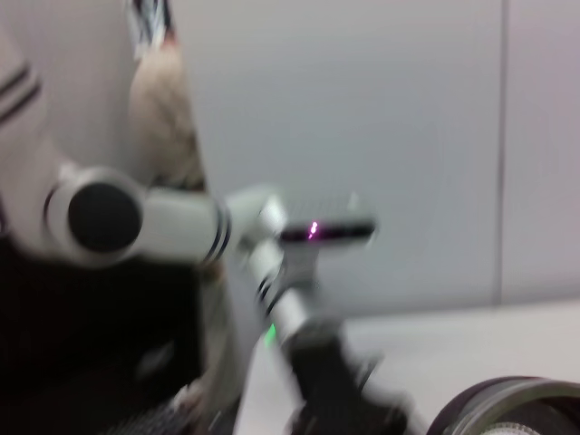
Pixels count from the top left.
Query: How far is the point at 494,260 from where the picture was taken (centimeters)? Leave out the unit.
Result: 79.7
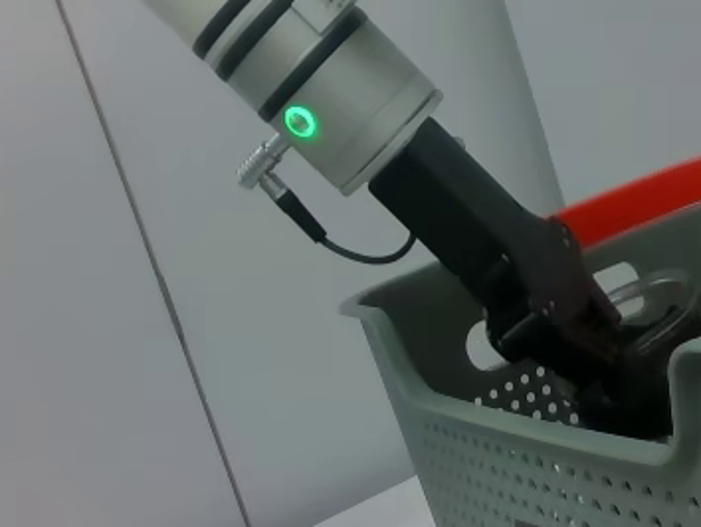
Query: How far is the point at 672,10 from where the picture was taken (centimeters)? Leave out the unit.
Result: 71.9
